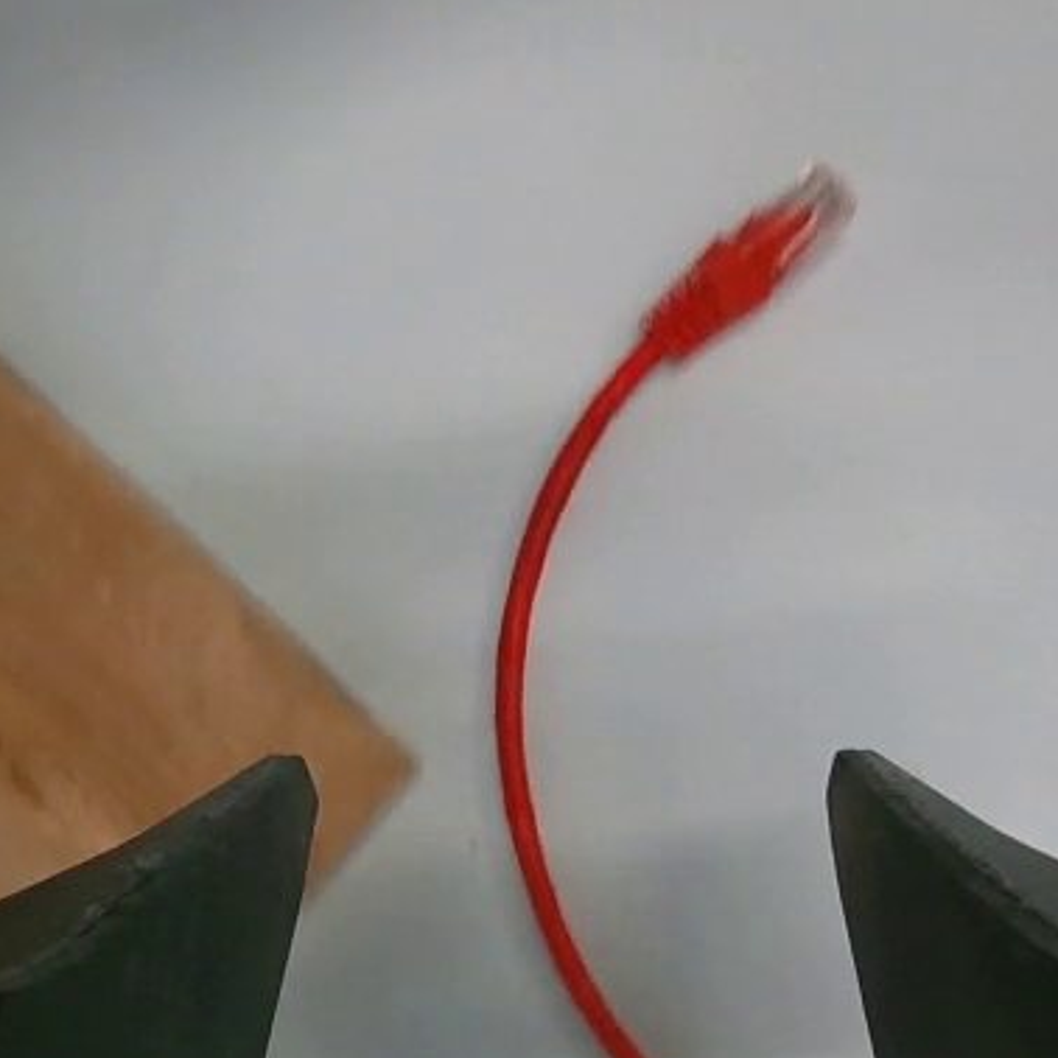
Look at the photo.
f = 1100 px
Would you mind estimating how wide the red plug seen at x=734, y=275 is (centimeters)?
About 1.3 cm across.
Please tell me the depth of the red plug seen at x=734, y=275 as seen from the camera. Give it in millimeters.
The camera is 201 mm from the red plug seen at x=734, y=275.
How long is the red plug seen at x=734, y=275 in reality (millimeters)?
47 mm or so.
